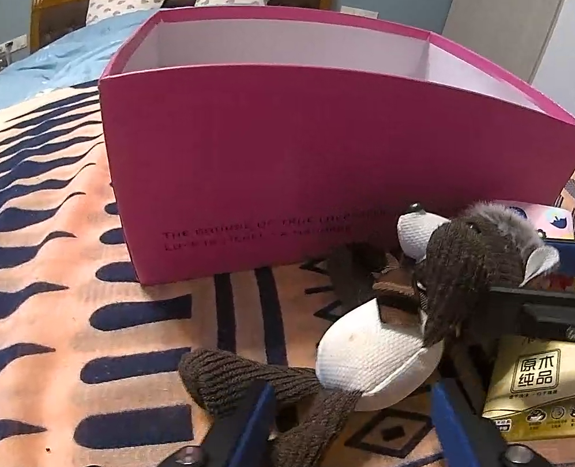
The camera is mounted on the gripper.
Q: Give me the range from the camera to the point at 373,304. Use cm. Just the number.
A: 12.5
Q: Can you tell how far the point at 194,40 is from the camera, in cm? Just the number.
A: 29.7
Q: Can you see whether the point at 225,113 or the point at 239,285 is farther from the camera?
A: point at 239,285
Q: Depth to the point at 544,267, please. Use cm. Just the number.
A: 12.1
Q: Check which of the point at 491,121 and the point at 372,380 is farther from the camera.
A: point at 491,121
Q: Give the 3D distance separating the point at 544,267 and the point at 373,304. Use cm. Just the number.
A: 7.7
